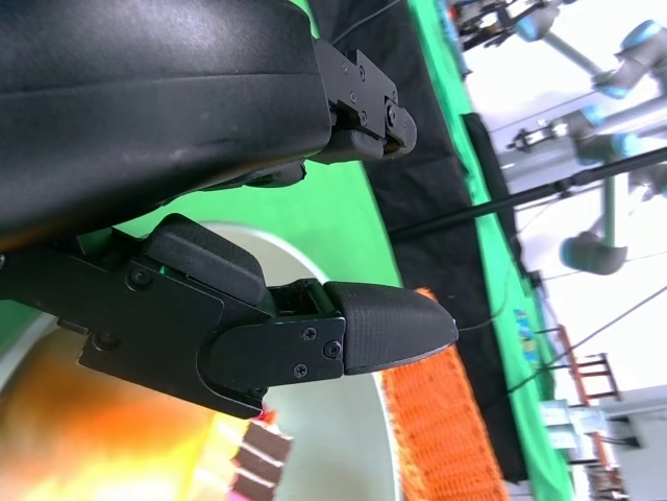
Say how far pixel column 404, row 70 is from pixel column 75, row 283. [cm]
85.8 centimetres
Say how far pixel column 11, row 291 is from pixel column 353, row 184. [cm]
50.1 centimetres
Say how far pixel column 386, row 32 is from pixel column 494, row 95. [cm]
97.7 centimetres
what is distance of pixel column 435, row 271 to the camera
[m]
0.906 metres
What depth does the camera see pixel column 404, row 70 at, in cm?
81.9 centimetres
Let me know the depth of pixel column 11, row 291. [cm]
6.2 centimetres
